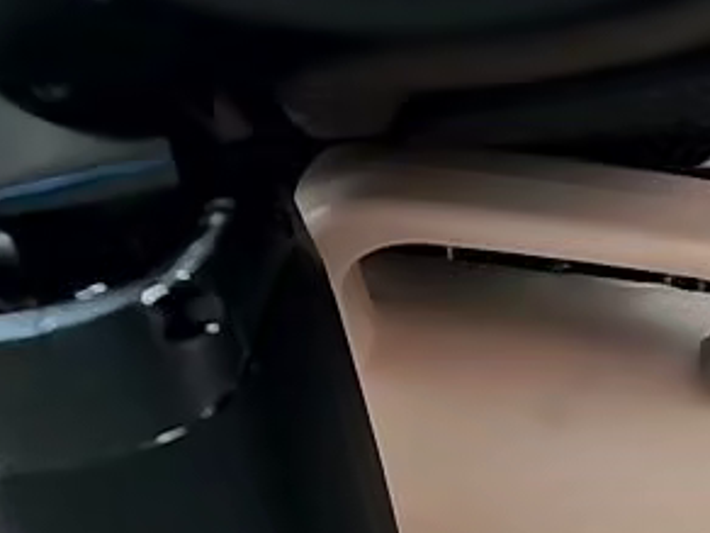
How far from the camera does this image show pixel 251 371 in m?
0.048

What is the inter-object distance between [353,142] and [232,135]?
0.064ft

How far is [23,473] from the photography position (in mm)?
46

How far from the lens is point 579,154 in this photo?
0.276 ft

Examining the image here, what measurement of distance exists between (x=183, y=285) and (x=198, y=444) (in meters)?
0.010

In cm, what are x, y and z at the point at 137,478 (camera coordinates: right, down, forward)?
(-1.4, 1.4, 4.6)

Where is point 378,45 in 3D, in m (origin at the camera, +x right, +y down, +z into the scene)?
(0.002, -0.014, 0.049)

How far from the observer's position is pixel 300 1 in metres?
0.046

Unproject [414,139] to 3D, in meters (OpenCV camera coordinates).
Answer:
(0.006, -0.011, 0.068)

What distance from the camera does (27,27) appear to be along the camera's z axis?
0.049 meters

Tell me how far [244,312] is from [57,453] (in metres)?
0.014

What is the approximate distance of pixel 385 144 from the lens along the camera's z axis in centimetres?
7.3

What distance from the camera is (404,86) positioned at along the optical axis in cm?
5.4

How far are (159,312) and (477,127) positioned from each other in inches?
1.27

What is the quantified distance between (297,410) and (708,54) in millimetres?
38

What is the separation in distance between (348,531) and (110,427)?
0.069 ft

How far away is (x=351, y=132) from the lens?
0.207 ft

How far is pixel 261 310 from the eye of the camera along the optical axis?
0.163 feet
